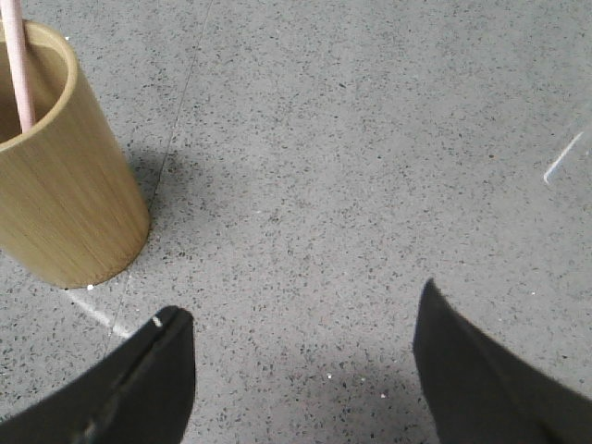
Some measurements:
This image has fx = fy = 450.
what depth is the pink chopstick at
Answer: roughly 20.3 cm
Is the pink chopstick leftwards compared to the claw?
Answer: yep
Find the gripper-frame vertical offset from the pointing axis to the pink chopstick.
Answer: up by 6.8 cm
